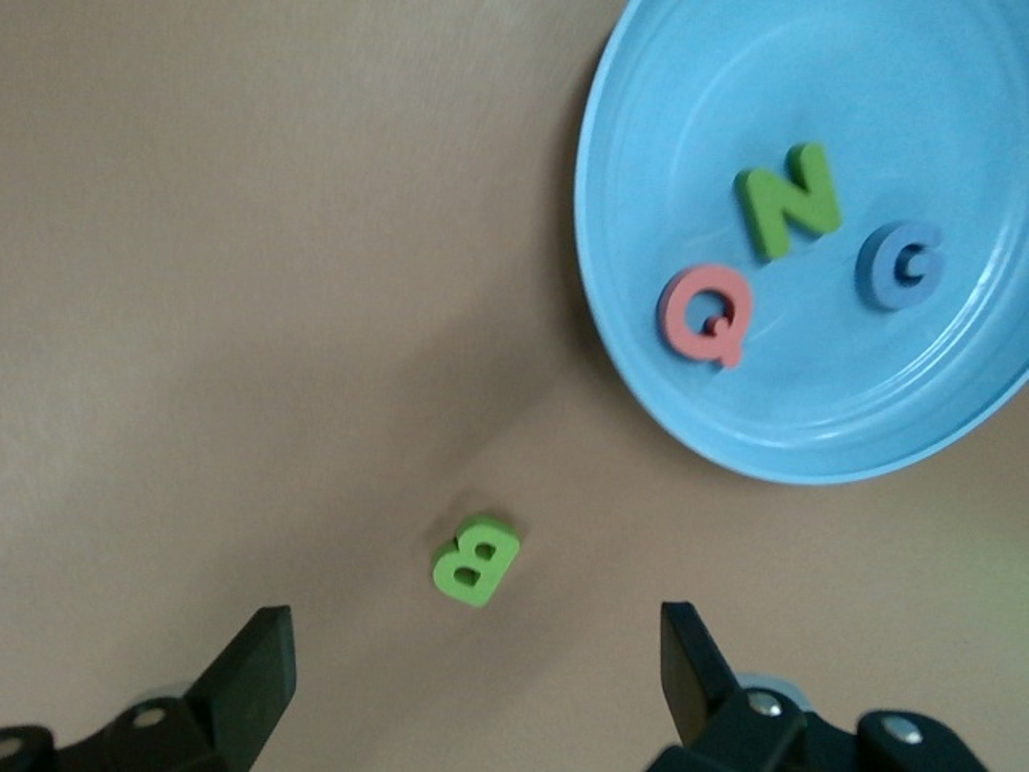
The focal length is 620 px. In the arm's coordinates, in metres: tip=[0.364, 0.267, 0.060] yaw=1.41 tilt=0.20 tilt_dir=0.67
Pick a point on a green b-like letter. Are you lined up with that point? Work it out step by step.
Green b-like letter: at (470, 566)
Going straight down, the gripper lands at: (458, 505)
Error right in the picture ≈ 0.003 m
Error up in the picture ≈ -0.021 m
Picture right, in the arm's axes = (cos(yaw), sin(yaw)) = (cos(1.41), sin(1.41)) = (0.160, 0.987)
Picture up, in the arm's axes = (-sin(yaw), cos(yaw)) = (-0.987, 0.160)
Move = error right × picture right + error up × picture up = 0.003 × (0.160, 0.987) + (-0.021) × (-0.987, 0.160) = (0.021, 0.000) m
Target = tip + move = (0.364, 0.267) + (0.021, 0.000) = (0.385, 0.267) m
Distance to move = √(0.021² + 0.000²) = 0.021 m
Lined up (within 0.02 m)? 0.021 ≥ 0.02, so no
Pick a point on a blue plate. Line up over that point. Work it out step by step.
Blue plate: at (848, 390)
Going straight down, the gripper lands at: (458, 505)
Error right in the picture ≈ 0.151 m
Error up in the picture ≈ 0.038 m
Picture right, in the arm's axes = (cos(yaw), sin(yaw)) = (cos(1.41), sin(1.41)) = (0.160, 0.987)
Picture up, in the arm's axes = (-sin(yaw), cos(yaw)) = (-0.987, 0.160)
Move = error right × picture right + error up × picture up = 0.151 × (0.160, 0.987) + 0.038 × (-0.987, 0.160) = (-0.013, 0.155) m
Target = tip + move = (0.364, 0.267) + (-0.013, 0.155) = (0.351, 0.422) m
Distance to move = √((-0.013)² + 0.155²) = 0.156 m
Lined up to begin with (within 0.02 m)? 0.156 ≥ 0.02, so no
